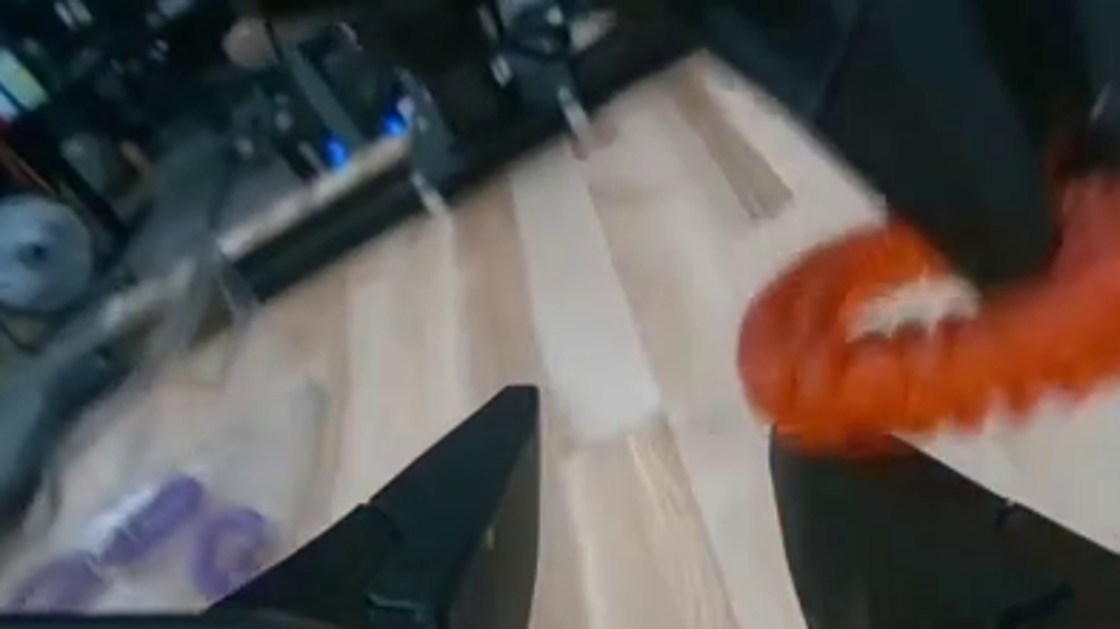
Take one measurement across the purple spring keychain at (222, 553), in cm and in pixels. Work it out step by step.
Physical size: about 4.2 cm
Edges: (192, 578), (263, 521)
Apparent size = sqrt((263 - 192)^2 + (578 - 521)^2) = 91 px
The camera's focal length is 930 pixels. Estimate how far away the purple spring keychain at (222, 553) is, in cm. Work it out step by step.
Distance from the camera = focal length * physical size / apparent size = 930 * 4.2 / 91 = 42.9 cm
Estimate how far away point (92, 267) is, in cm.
371.0
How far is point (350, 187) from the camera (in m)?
0.69
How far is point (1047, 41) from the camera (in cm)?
10.2
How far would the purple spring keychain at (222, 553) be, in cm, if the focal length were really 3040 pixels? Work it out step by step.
Distance from the camera = focal length * physical size / apparent size = 3040 * 4.2 / 91 = 140.3 cm
